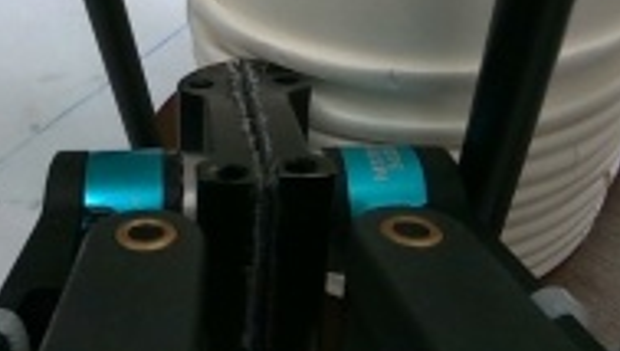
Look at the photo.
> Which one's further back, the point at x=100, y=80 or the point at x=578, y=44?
the point at x=100, y=80
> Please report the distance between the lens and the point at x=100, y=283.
about 5.4 centimeters
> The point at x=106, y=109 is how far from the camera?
about 18.2 centimeters
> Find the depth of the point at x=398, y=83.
about 8.5 centimeters
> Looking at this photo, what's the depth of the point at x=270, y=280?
about 7.7 centimeters
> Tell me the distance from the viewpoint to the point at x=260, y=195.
about 7.2 centimeters
